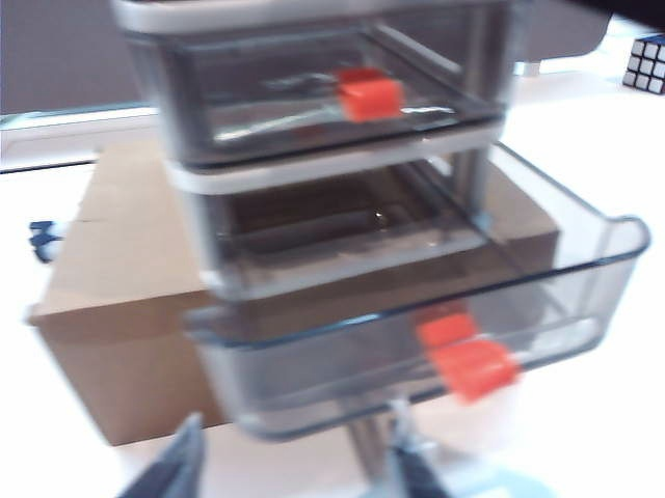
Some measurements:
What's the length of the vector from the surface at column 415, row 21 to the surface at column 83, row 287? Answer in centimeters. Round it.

17

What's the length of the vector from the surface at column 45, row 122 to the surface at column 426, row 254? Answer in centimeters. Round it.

63

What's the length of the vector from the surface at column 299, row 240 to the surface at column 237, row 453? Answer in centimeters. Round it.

12

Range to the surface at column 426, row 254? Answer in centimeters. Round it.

21

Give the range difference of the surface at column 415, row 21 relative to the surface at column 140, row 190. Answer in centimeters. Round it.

-12

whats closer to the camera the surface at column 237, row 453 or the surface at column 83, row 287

surface at column 83, row 287

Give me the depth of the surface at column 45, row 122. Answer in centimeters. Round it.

63

